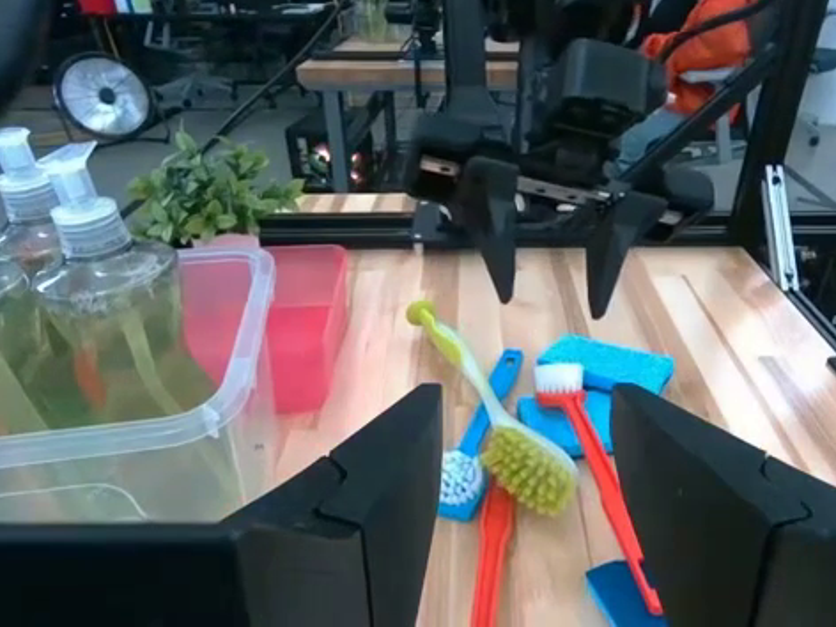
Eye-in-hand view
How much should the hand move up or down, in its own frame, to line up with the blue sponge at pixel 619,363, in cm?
Down by 13.8 centimeters.
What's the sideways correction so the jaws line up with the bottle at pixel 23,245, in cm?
Left by 23.4 centimeters.
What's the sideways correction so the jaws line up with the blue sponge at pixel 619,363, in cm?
Right by 10.0 centimeters.
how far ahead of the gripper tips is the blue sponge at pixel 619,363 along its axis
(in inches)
12.6 inches.
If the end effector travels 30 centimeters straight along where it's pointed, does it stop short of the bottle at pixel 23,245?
No.
